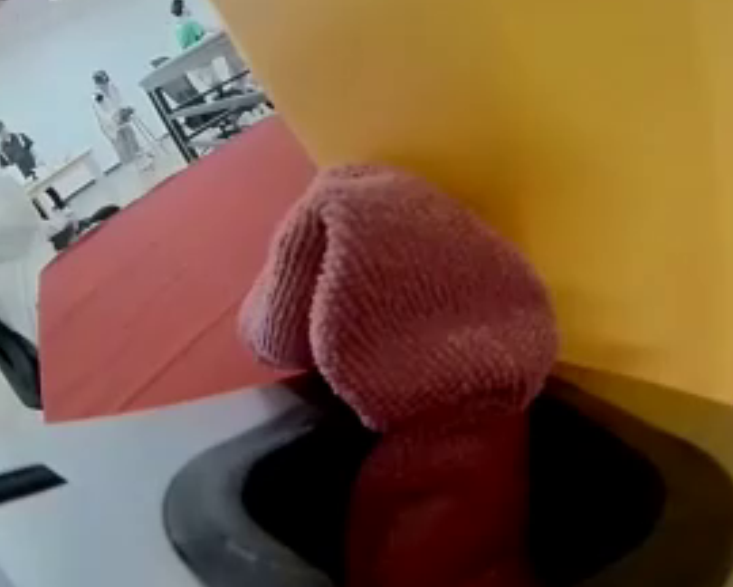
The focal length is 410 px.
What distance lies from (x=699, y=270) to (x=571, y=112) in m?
0.050

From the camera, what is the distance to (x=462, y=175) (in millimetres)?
73

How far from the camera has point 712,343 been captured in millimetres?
86

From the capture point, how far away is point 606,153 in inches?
2.21

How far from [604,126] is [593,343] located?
64 millimetres

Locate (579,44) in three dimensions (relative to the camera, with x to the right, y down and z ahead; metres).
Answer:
(0.029, -0.034, 0.044)

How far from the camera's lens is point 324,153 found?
0.304 ft

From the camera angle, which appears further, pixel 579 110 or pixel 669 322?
pixel 669 322

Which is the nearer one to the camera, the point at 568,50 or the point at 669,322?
the point at 568,50

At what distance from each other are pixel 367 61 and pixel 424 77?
1.2cm

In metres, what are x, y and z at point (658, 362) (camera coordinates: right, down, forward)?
(0.073, 0.023, 0.093)

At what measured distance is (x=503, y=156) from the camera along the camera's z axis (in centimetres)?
6.4

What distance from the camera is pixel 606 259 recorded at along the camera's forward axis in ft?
0.244

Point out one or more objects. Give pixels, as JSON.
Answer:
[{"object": "red cloth", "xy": [411, 332]}]

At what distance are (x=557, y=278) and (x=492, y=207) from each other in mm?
24

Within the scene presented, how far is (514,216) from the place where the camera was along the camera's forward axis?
0.247 feet

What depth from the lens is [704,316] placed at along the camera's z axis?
3.13 inches

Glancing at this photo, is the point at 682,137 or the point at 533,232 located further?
the point at 533,232
